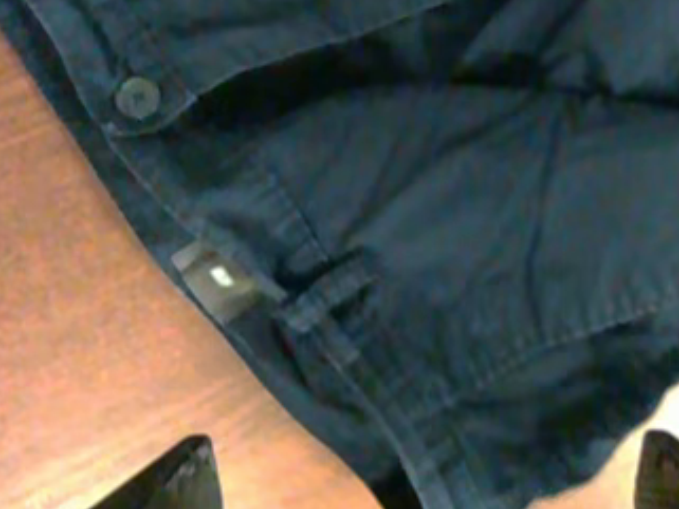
Looking at this frame, how far are the fingertips from the fabric @ <519, 87>?
Options: 370 millimeters | 643 millimeters | 213 millimeters
213 millimeters

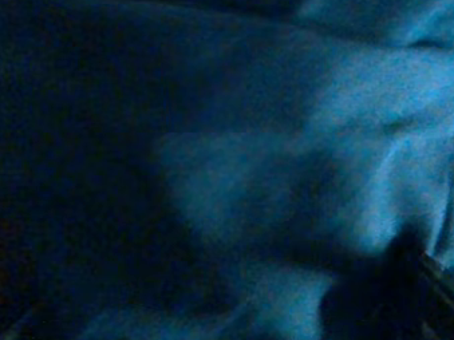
Looking at this frame, how far are the fingertips from the fabric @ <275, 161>?
Options: 64 millimeters | 34 millimeters
34 millimeters

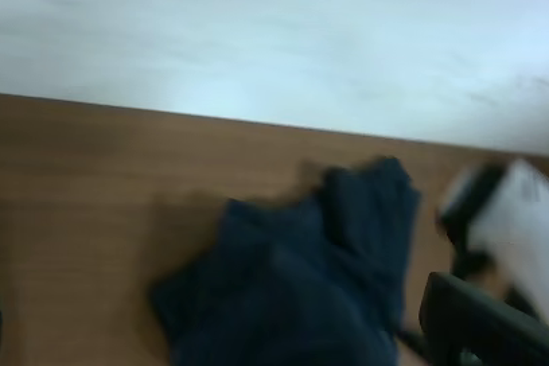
Looking at this frame, how far are the fingertips from the fabric @ <280, 310>?
Options: 370 millimeters | 1709 millimeters | 795 millimeters | 3671 millimeters
370 millimeters

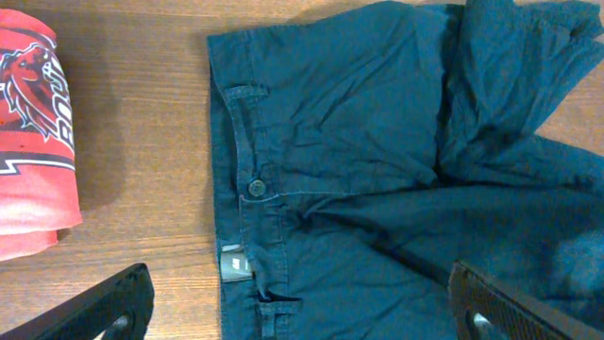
Looking at this frame, how far are the fingertips from the fabric @ <39, 192>?
Options: 258 millimeters | 181 millimeters
258 millimeters

